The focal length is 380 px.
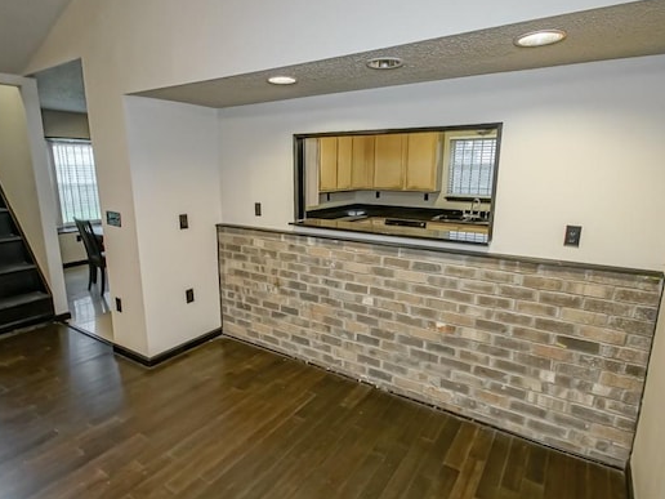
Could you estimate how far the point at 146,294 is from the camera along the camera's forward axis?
301cm

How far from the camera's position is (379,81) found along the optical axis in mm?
2237

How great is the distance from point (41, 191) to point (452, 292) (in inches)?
157

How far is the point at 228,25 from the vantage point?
199 centimetres

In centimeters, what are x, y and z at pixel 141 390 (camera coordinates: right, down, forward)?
(-139, 102, 280)

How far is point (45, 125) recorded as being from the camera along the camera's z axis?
5477mm

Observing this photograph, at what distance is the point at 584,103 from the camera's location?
72.3 inches

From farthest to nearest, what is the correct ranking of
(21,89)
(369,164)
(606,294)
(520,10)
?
(369,164), (21,89), (606,294), (520,10)

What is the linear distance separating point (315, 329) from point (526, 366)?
1528 millimetres

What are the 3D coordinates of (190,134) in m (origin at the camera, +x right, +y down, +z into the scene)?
(-1.17, -0.95, 3.10)

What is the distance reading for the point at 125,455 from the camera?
2174 mm

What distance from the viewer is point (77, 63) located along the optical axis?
3.04 meters

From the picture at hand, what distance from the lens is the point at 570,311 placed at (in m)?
2.01

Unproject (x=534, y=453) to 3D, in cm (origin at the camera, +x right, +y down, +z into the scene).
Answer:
(116, 116, 219)

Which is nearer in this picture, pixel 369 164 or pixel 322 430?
pixel 322 430

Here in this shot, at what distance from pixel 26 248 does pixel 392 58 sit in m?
4.35

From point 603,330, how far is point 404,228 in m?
1.24

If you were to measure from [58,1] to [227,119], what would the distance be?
4.63ft

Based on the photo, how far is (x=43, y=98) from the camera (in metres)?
4.59

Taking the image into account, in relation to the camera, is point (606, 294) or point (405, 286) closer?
point (606, 294)

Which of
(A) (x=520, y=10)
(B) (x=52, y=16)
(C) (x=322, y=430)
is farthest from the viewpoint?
(B) (x=52, y=16)

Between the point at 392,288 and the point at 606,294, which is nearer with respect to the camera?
the point at 606,294

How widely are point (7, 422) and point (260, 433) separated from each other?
1.62m
